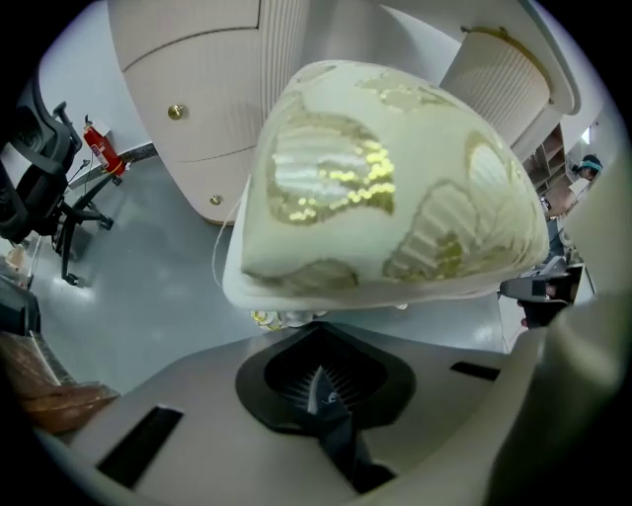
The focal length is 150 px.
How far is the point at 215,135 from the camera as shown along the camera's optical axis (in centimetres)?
19.6

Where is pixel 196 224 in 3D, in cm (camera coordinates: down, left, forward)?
(-9.4, 43.0, 44.1)

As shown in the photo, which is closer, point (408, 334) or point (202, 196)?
point (202, 196)

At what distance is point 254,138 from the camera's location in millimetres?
240

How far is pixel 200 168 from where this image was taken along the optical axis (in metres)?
0.24

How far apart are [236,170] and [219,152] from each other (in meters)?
0.06

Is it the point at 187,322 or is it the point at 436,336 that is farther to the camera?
the point at 436,336

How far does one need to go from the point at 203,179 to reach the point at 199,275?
27.8cm

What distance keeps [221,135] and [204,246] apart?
0.35 meters

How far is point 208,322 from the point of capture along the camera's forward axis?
0.34 metres

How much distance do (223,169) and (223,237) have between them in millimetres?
244

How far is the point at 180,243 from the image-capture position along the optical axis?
40.4cm

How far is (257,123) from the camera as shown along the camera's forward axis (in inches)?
8.53

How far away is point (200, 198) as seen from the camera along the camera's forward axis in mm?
323

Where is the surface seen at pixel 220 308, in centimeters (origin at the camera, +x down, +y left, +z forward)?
(16.0, 26.7, 35.7)

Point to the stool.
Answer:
(384, 188)

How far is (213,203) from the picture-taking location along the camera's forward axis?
0.34 m

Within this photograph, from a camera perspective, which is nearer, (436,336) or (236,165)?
(236,165)
